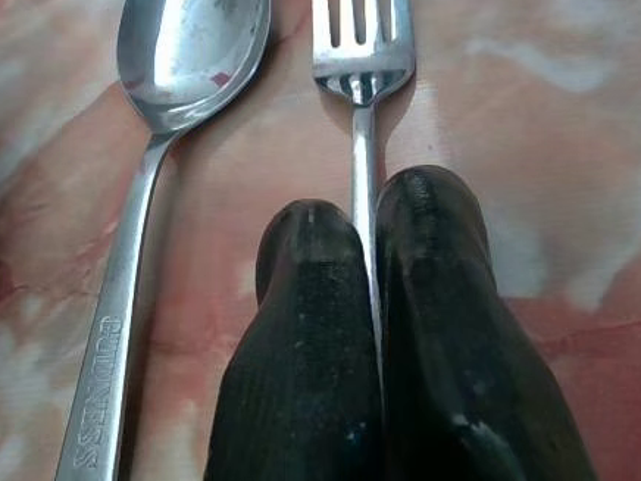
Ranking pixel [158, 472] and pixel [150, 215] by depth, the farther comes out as pixel [150, 215].
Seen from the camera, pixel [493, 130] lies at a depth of 12.4 cm.
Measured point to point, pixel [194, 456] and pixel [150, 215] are 5.4 cm apart.
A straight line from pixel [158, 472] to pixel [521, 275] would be 7.2 cm long.
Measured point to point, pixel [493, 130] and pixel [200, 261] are 6.7 cm apart.
